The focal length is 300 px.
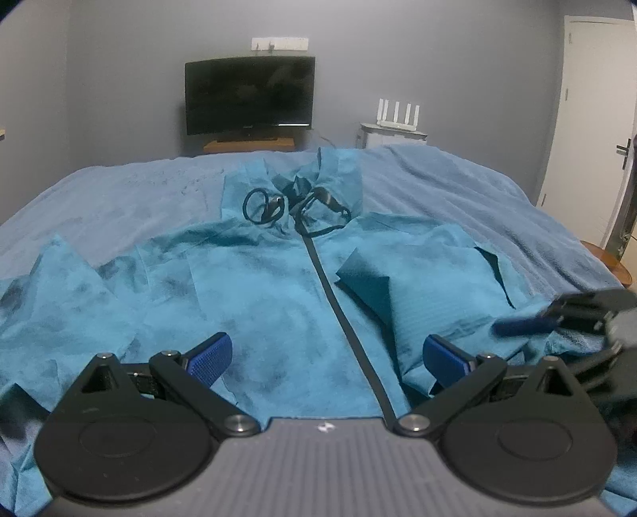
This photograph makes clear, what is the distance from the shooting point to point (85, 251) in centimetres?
40.5

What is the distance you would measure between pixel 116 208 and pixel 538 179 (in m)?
3.139

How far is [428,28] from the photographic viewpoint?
1.514 m

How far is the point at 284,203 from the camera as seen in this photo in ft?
1.687

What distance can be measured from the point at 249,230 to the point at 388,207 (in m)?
0.317

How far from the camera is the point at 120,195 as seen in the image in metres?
0.620

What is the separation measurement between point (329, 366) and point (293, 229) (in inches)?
10.45

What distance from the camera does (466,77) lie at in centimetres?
172.6

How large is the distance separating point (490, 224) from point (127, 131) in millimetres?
2263

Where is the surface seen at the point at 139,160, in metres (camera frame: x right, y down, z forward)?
(-1.351, -0.773, 1.782)

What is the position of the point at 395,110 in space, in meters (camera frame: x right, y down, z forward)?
(0.503, -1.088, 1.847)

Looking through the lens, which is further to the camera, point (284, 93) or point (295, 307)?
point (284, 93)

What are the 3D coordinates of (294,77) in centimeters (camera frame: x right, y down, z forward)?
(-17.5, -112.1, 151.1)

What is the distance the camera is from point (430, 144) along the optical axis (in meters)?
1.991

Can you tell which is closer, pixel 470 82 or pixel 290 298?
pixel 290 298

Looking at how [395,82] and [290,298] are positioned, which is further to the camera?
[395,82]

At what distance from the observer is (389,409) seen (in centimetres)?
24.3

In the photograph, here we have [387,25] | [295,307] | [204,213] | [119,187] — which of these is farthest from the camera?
[387,25]

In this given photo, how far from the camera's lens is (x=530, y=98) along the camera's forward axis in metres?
1.811

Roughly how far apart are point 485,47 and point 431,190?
197.7 cm

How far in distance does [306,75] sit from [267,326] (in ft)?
5.563

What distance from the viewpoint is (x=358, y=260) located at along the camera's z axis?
36.1 centimetres

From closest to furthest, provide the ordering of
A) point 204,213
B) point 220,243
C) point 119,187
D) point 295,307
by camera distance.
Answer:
point 295,307
point 220,243
point 204,213
point 119,187
